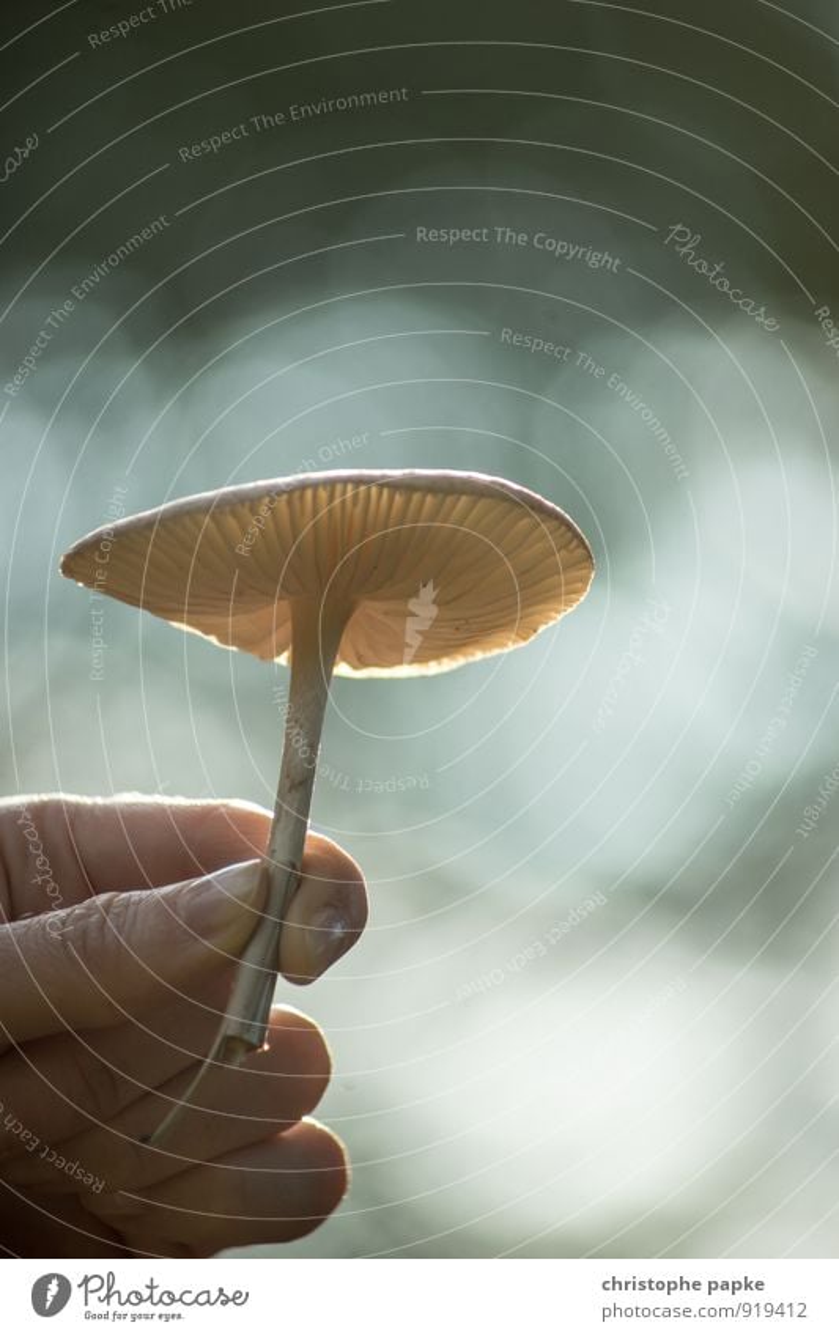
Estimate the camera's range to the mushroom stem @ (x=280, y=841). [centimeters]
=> ~23.4 cm
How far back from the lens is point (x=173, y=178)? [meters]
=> ~0.312 m
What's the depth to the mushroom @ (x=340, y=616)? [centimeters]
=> ~24.9 cm
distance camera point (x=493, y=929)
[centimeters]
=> ~29.6 cm
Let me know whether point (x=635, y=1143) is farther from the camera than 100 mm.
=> yep
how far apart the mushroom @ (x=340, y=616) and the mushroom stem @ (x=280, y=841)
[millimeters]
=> ~37 mm
